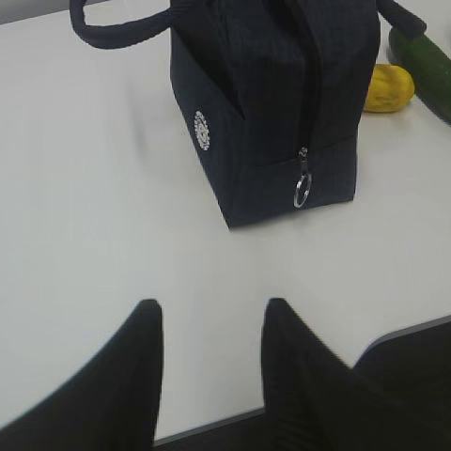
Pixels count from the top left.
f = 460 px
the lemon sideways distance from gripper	right 0.178 m
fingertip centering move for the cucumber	right 0.238 m and up 0.027 m
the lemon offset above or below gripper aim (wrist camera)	up 0.019 m
